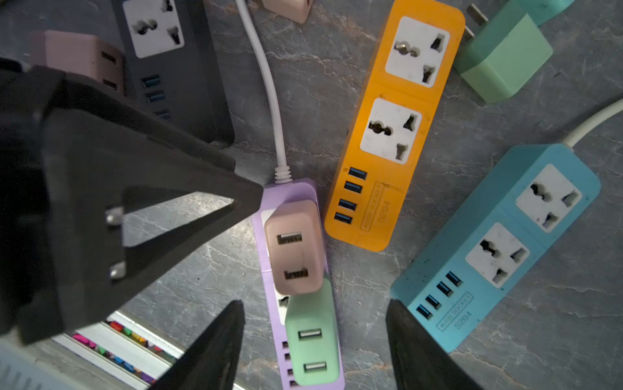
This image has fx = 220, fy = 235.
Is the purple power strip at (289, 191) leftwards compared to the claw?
yes
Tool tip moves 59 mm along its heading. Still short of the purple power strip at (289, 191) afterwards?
yes
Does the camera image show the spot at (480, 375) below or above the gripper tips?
below
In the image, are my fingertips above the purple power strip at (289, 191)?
no
